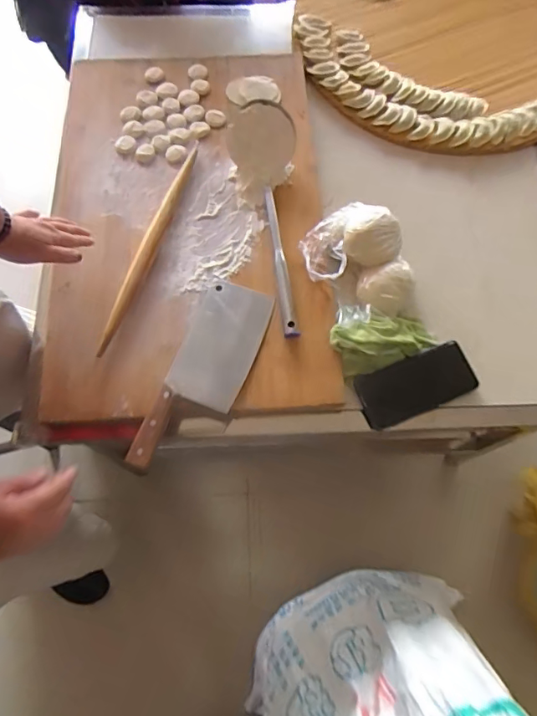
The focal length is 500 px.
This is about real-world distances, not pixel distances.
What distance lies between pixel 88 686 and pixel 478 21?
5.329 feet

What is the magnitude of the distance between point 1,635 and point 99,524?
426mm

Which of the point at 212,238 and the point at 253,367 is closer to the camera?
the point at 253,367

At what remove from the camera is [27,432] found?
674 millimetres

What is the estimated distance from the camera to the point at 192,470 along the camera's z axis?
1284 millimetres

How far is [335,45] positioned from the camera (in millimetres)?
931

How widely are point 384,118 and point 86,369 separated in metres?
0.648

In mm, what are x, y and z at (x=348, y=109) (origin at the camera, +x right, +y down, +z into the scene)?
(141, -438, 875)

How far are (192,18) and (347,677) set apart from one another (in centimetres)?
119.1

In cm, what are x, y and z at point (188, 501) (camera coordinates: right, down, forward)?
(-20.5, 36.9, 127.8)

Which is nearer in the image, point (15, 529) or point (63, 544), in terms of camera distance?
point (15, 529)

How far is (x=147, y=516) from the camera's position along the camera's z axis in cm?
128.6

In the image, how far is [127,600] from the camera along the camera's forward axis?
1.226m

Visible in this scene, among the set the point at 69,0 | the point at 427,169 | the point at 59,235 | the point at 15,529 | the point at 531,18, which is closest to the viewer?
the point at 15,529

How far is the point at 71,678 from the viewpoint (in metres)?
1.129

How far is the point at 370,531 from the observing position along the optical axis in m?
1.270

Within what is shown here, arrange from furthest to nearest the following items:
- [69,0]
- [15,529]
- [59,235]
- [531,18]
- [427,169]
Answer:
1. [69,0]
2. [531,18]
3. [427,169]
4. [59,235]
5. [15,529]

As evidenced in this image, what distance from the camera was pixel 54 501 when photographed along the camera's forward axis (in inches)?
20.38

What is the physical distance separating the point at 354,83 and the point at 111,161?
45.0 centimetres

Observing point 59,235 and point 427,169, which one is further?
point 427,169

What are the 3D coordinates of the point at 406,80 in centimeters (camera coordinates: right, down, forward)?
(24.2, -48.8, 87.4)

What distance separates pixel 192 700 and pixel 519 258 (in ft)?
3.592

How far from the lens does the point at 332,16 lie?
98.5 centimetres
